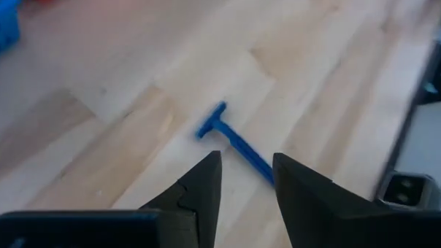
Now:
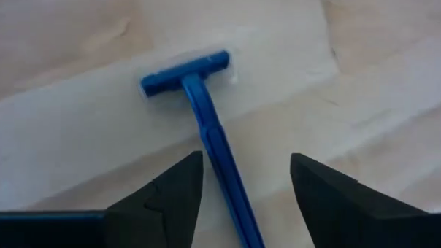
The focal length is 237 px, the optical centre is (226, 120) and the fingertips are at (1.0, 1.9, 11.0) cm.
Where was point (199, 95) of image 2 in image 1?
[222, 126]
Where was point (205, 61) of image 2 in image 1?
[217, 110]
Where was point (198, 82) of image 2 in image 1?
[218, 121]
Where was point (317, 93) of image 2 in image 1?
[270, 97]
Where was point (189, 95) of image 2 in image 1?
[220, 128]
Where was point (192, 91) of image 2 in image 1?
[220, 126]
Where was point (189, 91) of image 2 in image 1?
[219, 126]
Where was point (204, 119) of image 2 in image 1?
[230, 136]
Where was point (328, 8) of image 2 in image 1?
[254, 53]
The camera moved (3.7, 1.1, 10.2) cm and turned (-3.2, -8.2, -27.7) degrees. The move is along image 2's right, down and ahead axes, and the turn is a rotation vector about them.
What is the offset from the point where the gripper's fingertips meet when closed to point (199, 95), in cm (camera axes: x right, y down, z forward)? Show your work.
Match in image 1: (222, 126)
Lens distortion: small
Without the rotation = (222, 126) rotated by (3.2, 8.2, 27.7) degrees = (256, 119)
Parallax in x = 256 - 199 = 57 px
Pixels from centre = 256 - 226 = 30 px
Depth = (focal length · move right - pixels from centre · move ahead) / parallax = (237 · 3.7 - 30 · 10.2) / 57 = (876.9 - 306) / 57 = 570.9 / 57 = 10.0 cm
Right of the camera = (x - centre x) · depth / focal length = (199 - 226) · 10.0 / 237 = -1.1 cm
Down from the camera = (y - centre y) · depth / focal length = (95 - 120) · 10.0 / 237 = -1.1 cm
From the fingertips = (right, down, depth) - fingertips = (-1.1, -1.1, 10.0) - (1.0, 1.9, 11.0) = (-2.1, -3.0, -1.0) cm
If I closed now, would that point be between the fingertips? no
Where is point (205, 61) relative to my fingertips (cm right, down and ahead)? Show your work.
Match in image 1: (217, 110)
Lens distortion: small
Without the rotation = (217, 110) rotated by (3.2, 8.2, 27.7) degrees = (259, 102)
Parallax in x = 259 - 205 = 54 px
Pixels from centre = 259 - 226 = 33 px
Depth = (focal length · move right - pixels from centre · move ahead) / parallax = (237 · 3.7 - 33 · 10.2) / 54 = (876.9 - 336.6) / 54 = 540.3 / 54 = 10.0 cm
Right of the camera = (x - centre x) · depth / focal length = (205 - 226) · 10.0 / 237 = -0.9 cm
Down from the camera = (y - centre y) · depth / focal length = (61 - 120) · 10.0 / 237 = -2.5 cm
From the fingertips = (right, down, depth) - fingertips = (-0.9, -2.5, 10.0) - (1.0, 1.9, 11.0) = (-1.9, -4.4, -1.0) cm
If I closed now, would that point be between the fingertips? no
